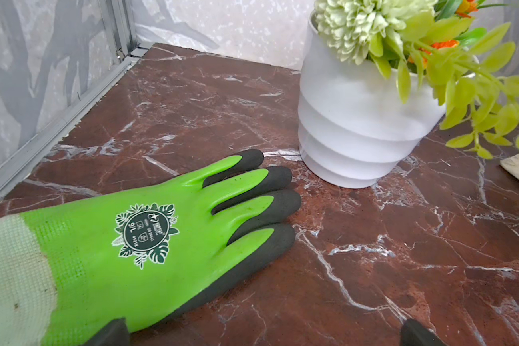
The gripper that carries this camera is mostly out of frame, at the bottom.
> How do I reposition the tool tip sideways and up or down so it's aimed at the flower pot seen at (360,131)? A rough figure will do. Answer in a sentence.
I'd say 69 millimeters to the right and 30 millimeters up.
